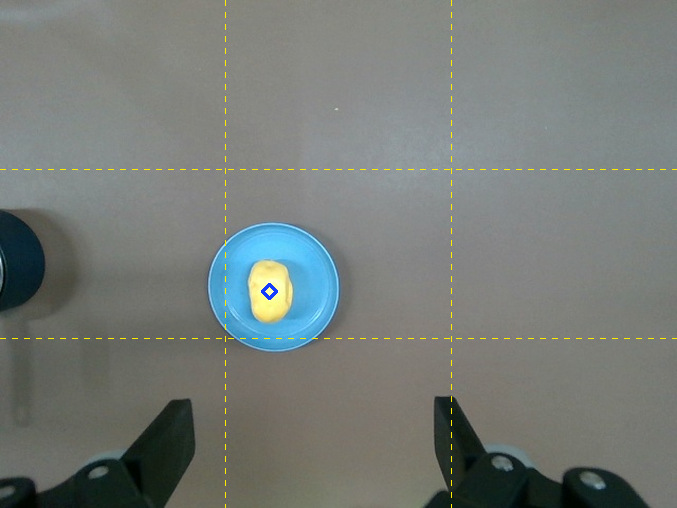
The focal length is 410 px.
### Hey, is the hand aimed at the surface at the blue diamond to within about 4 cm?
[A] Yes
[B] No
B

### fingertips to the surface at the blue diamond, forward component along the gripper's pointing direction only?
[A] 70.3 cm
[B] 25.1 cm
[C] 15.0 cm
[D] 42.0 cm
D

